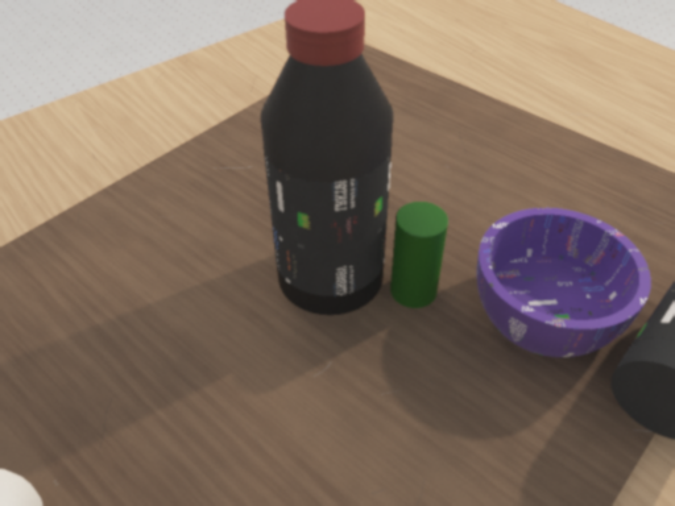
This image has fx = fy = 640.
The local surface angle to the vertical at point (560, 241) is 13 deg.
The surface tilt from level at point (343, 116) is 62 deg.
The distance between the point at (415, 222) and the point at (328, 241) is 4 cm.
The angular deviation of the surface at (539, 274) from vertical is 90 deg.
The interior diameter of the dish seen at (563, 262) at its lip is 7 cm.
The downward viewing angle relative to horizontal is 46 deg.
